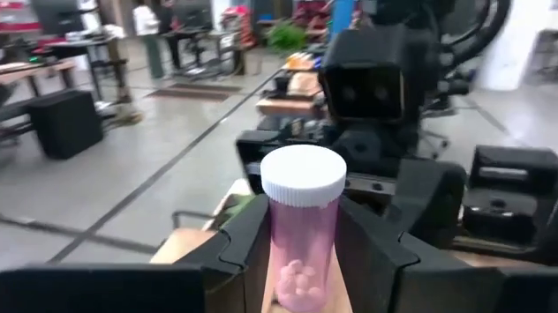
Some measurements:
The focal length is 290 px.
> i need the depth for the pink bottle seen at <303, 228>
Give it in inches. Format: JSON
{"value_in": 3.8}
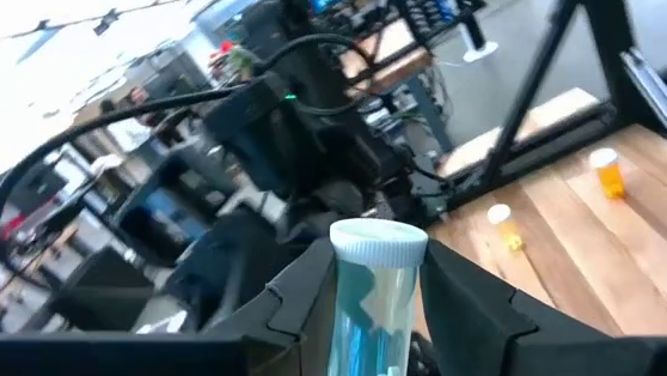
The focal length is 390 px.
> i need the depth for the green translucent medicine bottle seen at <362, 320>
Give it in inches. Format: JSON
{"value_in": 3.8}
